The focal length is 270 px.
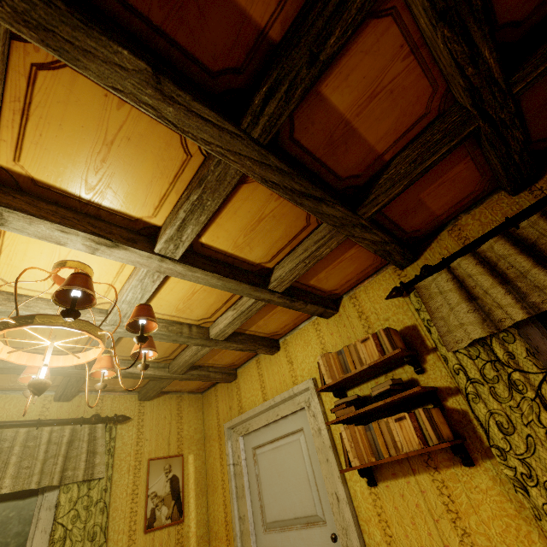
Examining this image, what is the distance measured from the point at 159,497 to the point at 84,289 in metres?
3.05

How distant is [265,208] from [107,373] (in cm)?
150

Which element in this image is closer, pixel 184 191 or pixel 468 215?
pixel 184 191

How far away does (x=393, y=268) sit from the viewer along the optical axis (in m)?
2.31

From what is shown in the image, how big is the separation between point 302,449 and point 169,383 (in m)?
1.64

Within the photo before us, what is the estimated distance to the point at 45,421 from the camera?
2650mm

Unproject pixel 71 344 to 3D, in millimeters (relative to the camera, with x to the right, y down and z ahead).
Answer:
(-1068, 377, 1445)

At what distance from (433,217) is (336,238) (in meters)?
0.81

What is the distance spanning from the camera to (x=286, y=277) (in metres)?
2.01

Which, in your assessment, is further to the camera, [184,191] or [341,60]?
[184,191]

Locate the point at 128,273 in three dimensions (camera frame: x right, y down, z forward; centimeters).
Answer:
(-96, 0, 180)

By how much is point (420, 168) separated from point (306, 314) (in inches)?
67.0

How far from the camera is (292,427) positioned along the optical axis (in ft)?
8.85

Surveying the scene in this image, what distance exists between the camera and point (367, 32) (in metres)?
1.05

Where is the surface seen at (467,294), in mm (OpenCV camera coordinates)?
(1200, 129, 1688)

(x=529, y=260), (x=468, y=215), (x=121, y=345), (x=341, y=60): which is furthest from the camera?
(x=121, y=345)

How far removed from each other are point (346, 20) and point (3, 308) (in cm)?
228

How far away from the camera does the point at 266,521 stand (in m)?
2.63

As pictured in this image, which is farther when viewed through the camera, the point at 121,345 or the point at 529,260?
the point at 121,345

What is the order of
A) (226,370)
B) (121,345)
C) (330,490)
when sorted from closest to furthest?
1. (330,490)
2. (121,345)
3. (226,370)

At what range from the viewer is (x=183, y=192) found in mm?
1425

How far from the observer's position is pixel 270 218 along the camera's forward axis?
1.69m

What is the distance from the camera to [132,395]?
3396 mm
